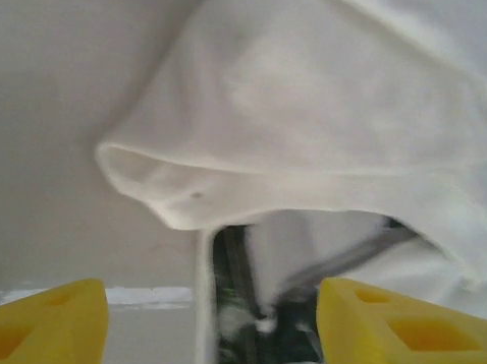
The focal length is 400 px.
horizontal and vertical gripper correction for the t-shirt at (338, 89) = 3.7 cm to the right and 3.7 cm up
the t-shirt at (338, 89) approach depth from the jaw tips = 4.3 cm
